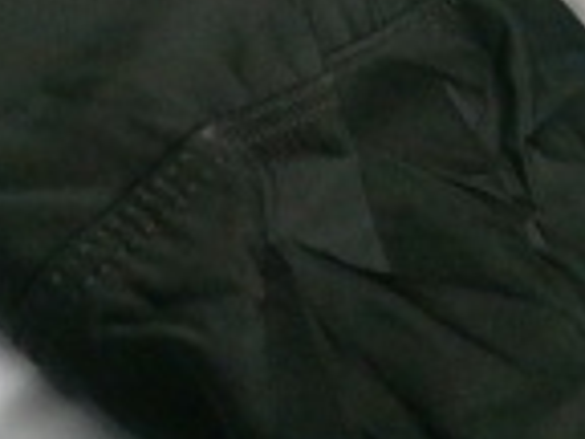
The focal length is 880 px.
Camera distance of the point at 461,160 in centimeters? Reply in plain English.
Along the camera's viewing axis, the point at 461,160 is 17.3 cm out.
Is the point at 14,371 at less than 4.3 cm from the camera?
Nope
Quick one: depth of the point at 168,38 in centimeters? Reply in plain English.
Seen from the camera, the point at 168,38 lies at a depth of 12.8 cm.
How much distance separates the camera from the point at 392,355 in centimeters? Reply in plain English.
The point at 392,355 lies at roughly 12.2 cm from the camera.
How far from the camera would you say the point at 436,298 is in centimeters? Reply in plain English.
The camera is separated from the point at 436,298 by 13.2 cm.
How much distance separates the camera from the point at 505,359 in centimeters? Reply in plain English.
In this image, the depth of the point at 505,359 is roughly 12.9 cm.
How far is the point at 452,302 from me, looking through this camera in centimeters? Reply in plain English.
The distance between the lens and the point at 452,302 is 13.2 cm.
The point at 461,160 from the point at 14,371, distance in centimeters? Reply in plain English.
Straight-line distance, the point at 461,160 to the point at 14,371: 9.8 cm.
